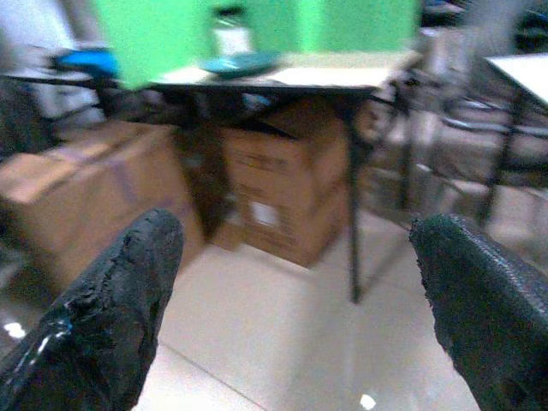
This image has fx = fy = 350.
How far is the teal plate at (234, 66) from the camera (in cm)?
88.4
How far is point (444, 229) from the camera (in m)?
0.09
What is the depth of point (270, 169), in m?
1.09
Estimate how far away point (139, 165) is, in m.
1.04
